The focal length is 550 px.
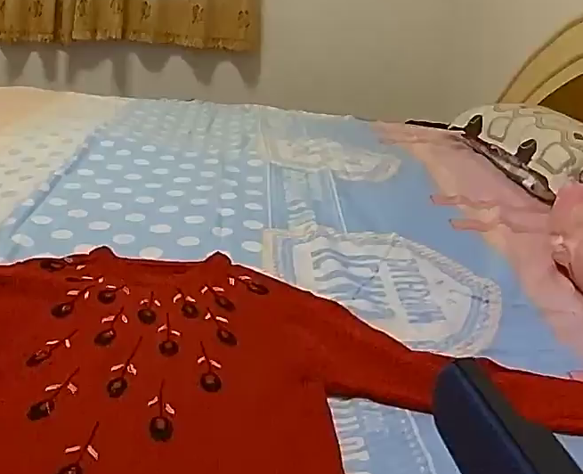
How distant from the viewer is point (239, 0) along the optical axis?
2.06 m

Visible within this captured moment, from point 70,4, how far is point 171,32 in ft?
1.50

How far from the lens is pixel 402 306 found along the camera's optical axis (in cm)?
61.0

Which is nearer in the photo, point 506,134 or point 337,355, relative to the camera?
point 337,355

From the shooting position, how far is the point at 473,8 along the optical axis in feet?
6.77

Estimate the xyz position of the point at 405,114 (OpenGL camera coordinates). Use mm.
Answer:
(495, 510, -2259)

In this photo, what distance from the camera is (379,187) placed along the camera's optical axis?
3.170 ft

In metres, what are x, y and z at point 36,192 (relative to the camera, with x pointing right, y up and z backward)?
(-0.355, 0.060, -0.702)

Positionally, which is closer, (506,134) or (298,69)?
(506,134)

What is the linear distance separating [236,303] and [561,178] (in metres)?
0.77

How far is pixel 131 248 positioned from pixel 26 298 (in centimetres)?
16.7

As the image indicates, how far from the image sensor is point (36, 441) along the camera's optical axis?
12.52 inches

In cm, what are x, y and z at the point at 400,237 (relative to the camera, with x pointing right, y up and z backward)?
(16.0, -0.2, -78.6)

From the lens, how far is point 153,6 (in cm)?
204.4

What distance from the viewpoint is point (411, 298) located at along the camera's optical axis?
633mm

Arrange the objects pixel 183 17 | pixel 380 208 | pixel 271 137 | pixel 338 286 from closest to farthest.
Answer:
pixel 338 286, pixel 380 208, pixel 271 137, pixel 183 17

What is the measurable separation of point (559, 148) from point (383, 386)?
0.83 metres

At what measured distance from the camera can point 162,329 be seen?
47.8cm

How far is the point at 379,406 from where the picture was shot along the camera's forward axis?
0.43 m

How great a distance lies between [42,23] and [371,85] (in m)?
1.43

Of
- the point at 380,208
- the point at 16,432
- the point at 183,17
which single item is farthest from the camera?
the point at 183,17

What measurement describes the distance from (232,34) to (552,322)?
1843 millimetres

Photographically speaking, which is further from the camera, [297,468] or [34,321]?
[34,321]
